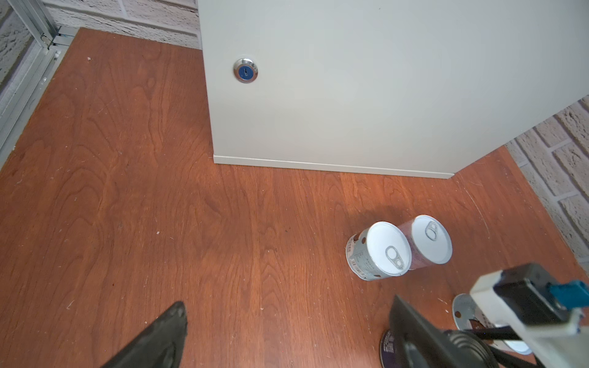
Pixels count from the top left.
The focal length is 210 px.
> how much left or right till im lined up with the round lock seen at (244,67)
4.4cm to the left
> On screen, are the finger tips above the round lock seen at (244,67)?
no
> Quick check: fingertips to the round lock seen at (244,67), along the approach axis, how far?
19.0cm
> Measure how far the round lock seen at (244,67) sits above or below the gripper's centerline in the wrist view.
10.0cm up
